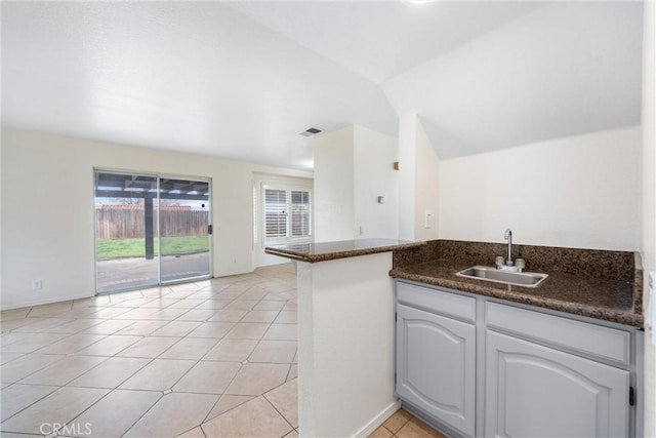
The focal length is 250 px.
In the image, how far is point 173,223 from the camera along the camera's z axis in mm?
4641

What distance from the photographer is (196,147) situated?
420 cm

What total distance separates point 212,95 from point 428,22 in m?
1.93

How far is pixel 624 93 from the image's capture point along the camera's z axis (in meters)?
1.27

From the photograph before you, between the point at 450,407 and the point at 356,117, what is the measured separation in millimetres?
2734

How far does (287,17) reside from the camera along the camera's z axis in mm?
1420

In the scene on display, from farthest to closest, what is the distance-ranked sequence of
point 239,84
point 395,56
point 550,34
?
point 239,84 > point 395,56 > point 550,34

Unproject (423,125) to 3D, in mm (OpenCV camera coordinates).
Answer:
(744, -724, 1949)

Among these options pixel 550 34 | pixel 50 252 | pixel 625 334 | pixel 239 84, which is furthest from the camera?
pixel 50 252

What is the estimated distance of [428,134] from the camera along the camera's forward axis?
199 cm

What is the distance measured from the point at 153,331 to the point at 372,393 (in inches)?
99.4

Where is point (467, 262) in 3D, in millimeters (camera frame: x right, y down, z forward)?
(1059, 326, 1900)

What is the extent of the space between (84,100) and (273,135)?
6.45 feet

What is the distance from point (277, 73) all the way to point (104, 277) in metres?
4.34

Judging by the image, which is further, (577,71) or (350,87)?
(350,87)

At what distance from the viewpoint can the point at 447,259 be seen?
2.03 meters

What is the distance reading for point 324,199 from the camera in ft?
12.0

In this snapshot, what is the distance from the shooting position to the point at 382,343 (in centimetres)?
153

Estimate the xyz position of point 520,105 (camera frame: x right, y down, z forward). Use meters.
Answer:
(1.17, -0.69, 1.53)

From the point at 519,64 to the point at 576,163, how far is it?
69 centimetres

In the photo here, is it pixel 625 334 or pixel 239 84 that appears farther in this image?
pixel 239 84

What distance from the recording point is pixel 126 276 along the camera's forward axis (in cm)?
431

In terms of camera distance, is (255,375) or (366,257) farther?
(255,375)
